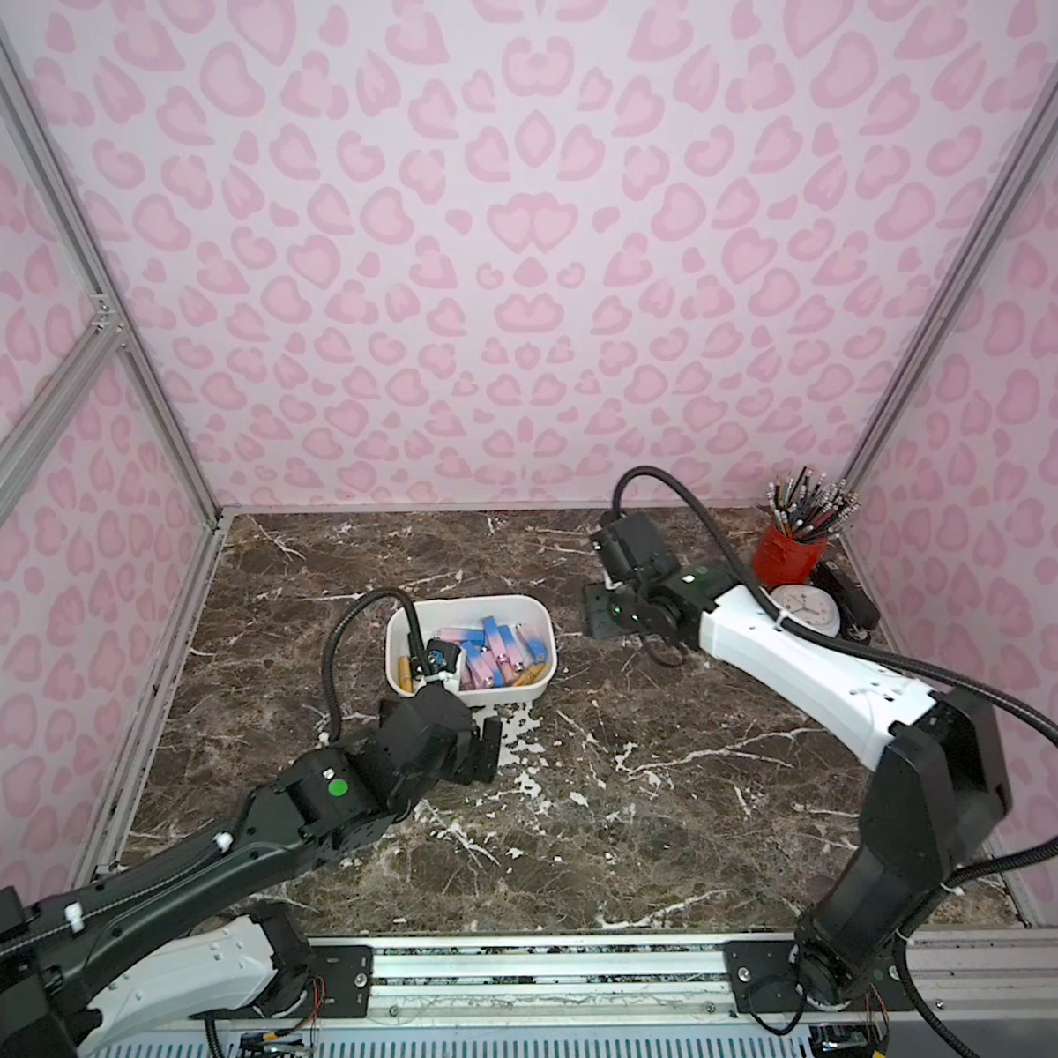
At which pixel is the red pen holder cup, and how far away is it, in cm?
(779, 560), 105.5 cm
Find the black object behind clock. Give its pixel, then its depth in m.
(856, 609), 1.031 m
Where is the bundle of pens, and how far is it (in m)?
(806, 507), 1.047 m
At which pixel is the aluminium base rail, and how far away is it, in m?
(952, 979), 0.761 m
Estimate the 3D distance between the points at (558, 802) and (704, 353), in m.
0.71
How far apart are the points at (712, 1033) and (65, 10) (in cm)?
131.6
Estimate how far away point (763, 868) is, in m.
0.83
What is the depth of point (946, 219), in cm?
88.3
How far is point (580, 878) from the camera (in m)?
0.83
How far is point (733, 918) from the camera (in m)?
0.80
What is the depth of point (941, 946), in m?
0.78
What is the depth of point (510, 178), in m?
0.86
